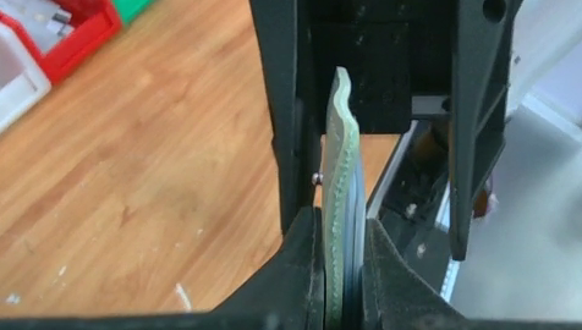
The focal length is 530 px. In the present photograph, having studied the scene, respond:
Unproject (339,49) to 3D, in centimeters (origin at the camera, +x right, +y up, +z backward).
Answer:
(1.9, 4.6, -20.8)

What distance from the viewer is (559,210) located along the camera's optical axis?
74.1 cm

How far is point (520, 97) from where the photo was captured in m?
0.537

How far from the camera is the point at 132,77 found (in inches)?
24.33

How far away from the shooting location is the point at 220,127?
621mm

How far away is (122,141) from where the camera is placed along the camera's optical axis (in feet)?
1.869

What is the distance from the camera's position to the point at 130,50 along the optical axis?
25.20 inches

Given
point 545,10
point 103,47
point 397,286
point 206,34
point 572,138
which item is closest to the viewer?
point 397,286

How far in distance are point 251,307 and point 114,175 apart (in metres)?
0.494

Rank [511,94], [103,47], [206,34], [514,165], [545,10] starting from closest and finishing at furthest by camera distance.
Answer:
[545,10]
[511,94]
[103,47]
[206,34]
[514,165]

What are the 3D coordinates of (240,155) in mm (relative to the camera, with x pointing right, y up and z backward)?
(-56, 10, -608)

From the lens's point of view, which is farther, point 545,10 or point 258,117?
point 258,117

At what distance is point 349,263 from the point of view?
0.331 ft

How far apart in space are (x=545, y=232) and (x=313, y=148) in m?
0.633

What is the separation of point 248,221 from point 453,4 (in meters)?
0.411

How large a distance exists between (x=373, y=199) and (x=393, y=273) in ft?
1.796

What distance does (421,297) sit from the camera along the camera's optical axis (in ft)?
0.278

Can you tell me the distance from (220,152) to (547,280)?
1.468 ft

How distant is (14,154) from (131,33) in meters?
0.210

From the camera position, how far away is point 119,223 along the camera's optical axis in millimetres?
520

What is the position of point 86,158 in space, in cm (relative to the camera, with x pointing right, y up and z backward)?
(-20.1, 0.7, -54.6)

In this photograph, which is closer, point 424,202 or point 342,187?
point 342,187

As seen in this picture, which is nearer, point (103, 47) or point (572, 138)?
point (103, 47)
